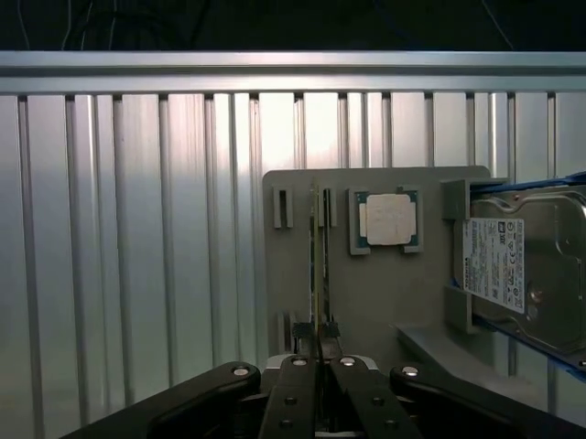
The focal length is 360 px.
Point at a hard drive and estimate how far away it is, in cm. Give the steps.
Position in the image: (521, 275)
Endpoints: (522, 190), (522, 341)
Apparent size = 341 - 190 = 151 px
Real size ~ 10.0 cm
Depth = focal length * real size / apparent size = 360 * 10.0 / 151 = 23.8 cm
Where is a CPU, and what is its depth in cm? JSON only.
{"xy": [385, 220], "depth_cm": 30.8}
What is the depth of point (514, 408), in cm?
8.2
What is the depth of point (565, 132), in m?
0.339
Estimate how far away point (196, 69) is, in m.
0.318
